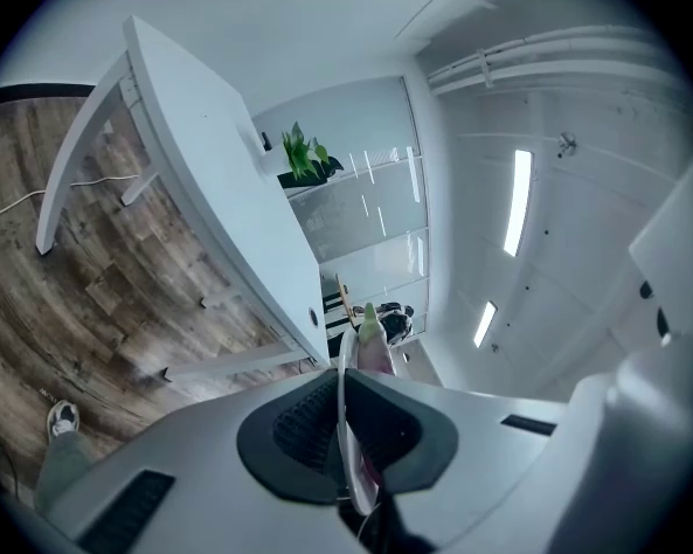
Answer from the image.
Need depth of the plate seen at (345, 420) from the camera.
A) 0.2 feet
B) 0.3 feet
B
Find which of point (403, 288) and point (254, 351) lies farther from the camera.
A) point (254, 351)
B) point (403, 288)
B
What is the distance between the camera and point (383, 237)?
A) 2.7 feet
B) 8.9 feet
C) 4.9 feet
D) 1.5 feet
B
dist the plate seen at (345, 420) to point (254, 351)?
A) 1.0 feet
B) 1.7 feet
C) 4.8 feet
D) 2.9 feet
B
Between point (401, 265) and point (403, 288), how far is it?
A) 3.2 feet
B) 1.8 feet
B
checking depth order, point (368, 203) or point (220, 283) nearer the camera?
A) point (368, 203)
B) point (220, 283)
B
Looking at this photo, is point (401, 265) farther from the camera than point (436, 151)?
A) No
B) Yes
B
